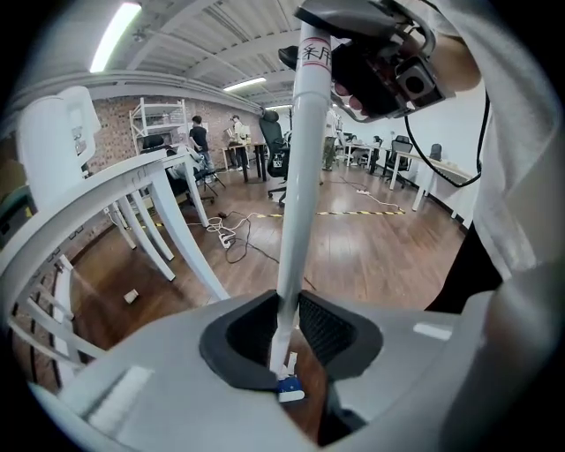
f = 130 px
In terms of distance to the camera, which is greater: pixel (185, 123) or pixel (208, 140)? Answer in a sentence. When pixel (185, 123) and pixel (208, 140) are compared by camera distance, the farther is pixel (208, 140).
In terms of distance to the camera, which is greater: pixel (211, 263) or pixel (245, 207)? Answer in a sentence. When pixel (211, 263) and pixel (245, 207) are compared by camera distance, the farther is pixel (245, 207).
In terms of distance to the camera, which is greater: pixel (382, 248) or pixel (385, 216)? Answer in a sentence. When pixel (382, 248) and pixel (385, 216) are compared by camera distance, the farther is pixel (385, 216).
distance camera pixel (361, 242)
Measure in m. Answer in a sentence. In camera coordinates, pixel (361, 242) has a depth of 1.05 metres.
